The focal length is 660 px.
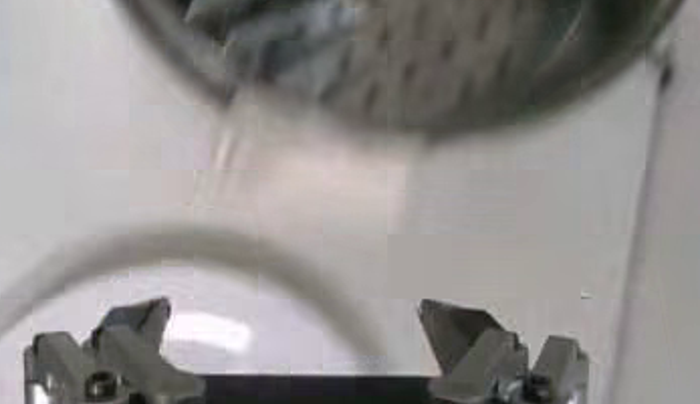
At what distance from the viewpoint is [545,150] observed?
536 mm

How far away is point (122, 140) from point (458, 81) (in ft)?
0.76

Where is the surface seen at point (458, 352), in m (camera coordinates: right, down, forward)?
(0.030, 0.042, 0.195)

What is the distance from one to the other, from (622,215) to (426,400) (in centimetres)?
44.2

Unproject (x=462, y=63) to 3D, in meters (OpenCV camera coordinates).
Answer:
(0.059, -0.074, 0.361)

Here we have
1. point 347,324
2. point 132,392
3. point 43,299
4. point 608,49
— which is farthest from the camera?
point 347,324

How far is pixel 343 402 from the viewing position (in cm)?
15.9

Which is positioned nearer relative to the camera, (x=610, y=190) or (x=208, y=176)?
(x=208, y=176)

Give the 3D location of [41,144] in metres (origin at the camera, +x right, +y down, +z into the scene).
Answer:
(-0.210, -0.039, 0.425)

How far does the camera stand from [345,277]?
0.49 m

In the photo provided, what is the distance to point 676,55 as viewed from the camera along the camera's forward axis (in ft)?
1.85

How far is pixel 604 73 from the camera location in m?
0.31

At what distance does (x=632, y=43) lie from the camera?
1.009 ft

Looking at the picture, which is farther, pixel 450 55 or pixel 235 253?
pixel 235 253

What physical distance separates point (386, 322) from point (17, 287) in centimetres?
26.2

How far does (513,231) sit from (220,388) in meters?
0.40

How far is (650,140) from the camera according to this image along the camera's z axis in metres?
0.56

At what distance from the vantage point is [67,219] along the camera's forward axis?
0.43 m

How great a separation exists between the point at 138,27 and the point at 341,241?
0.693 ft

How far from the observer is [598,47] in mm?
323

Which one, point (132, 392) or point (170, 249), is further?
point (170, 249)

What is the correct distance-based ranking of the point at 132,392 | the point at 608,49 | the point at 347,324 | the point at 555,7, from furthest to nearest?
the point at 347,324
the point at 555,7
the point at 608,49
the point at 132,392

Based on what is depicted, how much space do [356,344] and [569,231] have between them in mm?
192
